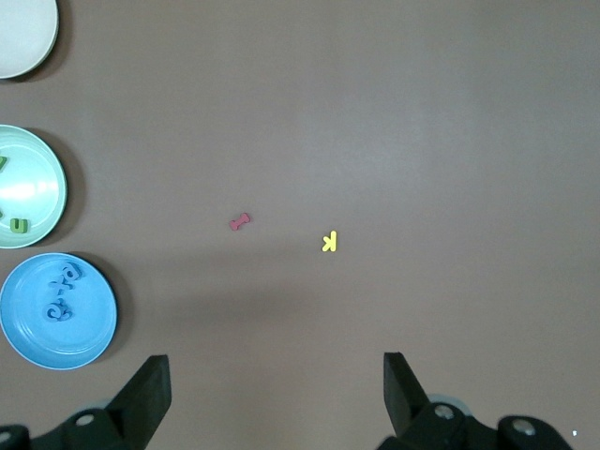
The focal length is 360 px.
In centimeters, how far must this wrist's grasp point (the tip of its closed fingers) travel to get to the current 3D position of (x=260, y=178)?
45.0

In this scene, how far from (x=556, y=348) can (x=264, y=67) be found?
66.4 cm

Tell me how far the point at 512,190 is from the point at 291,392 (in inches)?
19.49

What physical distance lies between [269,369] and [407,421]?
0.542m

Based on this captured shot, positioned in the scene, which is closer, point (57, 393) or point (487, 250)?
point (487, 250)

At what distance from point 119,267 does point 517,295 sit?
66.4 cm

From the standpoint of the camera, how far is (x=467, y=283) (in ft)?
1.945

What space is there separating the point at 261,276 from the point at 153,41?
41.5 centimetres

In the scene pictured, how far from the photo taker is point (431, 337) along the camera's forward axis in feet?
1.979

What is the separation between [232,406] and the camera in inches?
24.64

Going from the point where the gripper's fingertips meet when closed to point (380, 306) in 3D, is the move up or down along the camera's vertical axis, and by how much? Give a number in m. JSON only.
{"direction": "down", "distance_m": 0.072}

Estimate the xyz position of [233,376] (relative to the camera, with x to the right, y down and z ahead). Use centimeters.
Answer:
(-11.7, 25.8, 62.1)

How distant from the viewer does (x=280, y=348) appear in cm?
61.3

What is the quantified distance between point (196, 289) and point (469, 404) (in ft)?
1.648

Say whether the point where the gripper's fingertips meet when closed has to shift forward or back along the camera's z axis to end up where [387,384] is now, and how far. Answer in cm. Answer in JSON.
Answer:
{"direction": "back", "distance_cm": 2.0}

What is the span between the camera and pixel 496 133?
1.869ft

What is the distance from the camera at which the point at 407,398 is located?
4.50 inches

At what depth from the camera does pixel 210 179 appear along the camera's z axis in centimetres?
59.1

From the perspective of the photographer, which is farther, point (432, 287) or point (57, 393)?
point (57, 393)

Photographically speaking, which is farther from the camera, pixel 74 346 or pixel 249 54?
pixel 74 346

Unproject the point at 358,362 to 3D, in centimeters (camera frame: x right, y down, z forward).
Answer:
(9.5, 22.9, 61.1)

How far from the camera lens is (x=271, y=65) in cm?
57.2

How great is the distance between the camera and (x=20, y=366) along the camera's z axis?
2.071 ft

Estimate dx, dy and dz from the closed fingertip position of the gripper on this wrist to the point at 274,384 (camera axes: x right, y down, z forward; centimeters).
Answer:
(-3.7, 21.2, 45.6)

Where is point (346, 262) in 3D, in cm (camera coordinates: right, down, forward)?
(7.3, 6.0, 59.6)
